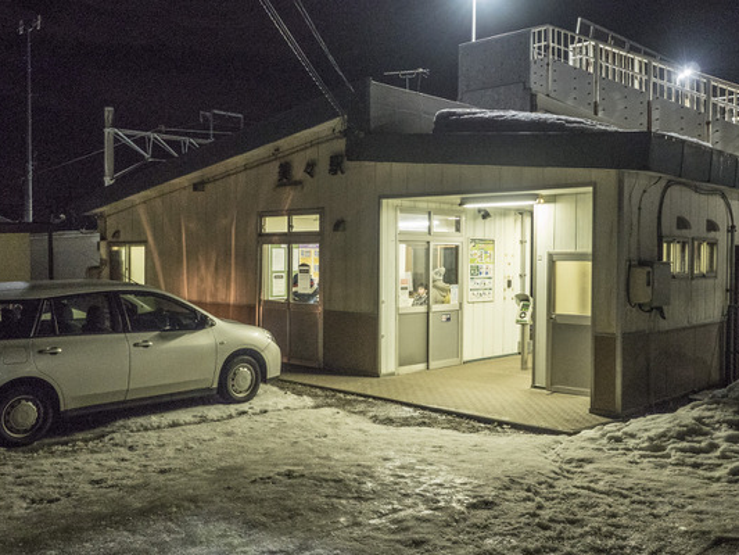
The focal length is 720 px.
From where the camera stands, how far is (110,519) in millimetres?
5166

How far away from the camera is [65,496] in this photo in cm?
576

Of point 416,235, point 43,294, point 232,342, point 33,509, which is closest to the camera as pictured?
point 33,509

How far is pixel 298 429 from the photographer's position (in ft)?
26.8

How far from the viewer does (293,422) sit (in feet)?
28.1

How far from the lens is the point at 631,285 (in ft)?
29.4

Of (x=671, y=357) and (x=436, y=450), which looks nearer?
(x=436, y=450)

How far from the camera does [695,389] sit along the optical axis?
35.2ft

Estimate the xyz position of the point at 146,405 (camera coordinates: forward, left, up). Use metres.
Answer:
(9.35, 2.92, -1.67)

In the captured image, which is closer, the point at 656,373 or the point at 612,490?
the point at 612,490

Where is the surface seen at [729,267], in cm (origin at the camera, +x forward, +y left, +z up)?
(1164, -571, 17)

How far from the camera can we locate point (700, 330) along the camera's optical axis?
35.4 feet

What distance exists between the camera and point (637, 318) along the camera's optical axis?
9.25 metres

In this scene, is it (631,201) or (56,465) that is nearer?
(56,465)

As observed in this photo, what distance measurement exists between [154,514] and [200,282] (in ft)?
33.4

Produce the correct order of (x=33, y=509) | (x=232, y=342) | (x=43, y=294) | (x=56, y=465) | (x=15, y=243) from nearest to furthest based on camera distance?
(x=33, y=509) → (x=56, y=465) → (x=43, y=294) → (x=232, y=342) → (x=15, y=243)

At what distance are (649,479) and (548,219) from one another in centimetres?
491

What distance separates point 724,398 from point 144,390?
682 cm

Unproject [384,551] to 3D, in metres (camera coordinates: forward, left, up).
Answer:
(4.60, -0.10, -1.74)

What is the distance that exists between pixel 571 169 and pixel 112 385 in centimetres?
628

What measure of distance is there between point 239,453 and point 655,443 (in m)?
4.09

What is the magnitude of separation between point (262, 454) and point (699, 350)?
7.01 metres

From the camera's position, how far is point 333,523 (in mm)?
5065
